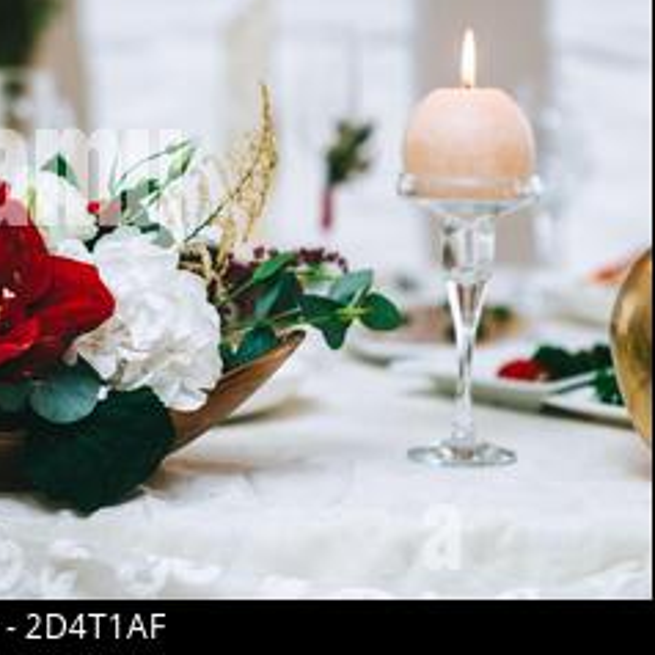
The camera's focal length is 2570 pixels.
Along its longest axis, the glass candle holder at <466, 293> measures 16 cm.
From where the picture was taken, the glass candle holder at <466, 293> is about 147 cm away.
